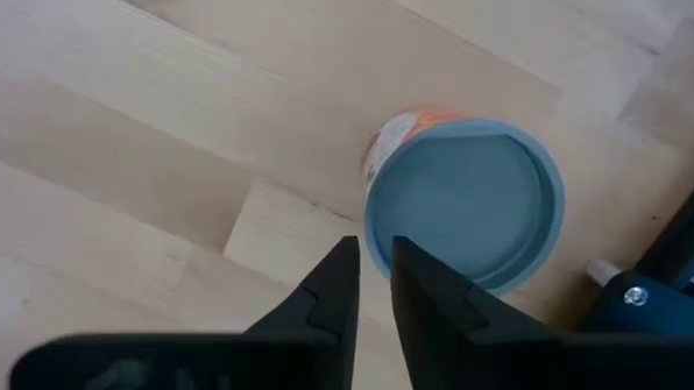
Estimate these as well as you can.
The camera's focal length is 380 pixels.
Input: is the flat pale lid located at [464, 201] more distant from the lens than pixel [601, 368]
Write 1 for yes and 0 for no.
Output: 1
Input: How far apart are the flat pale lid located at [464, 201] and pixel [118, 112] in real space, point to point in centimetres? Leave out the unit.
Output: 15.8
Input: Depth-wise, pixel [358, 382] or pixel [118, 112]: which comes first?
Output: pixel [118, 112]
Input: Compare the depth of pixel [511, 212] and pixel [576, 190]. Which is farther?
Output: pixel [576, 190]
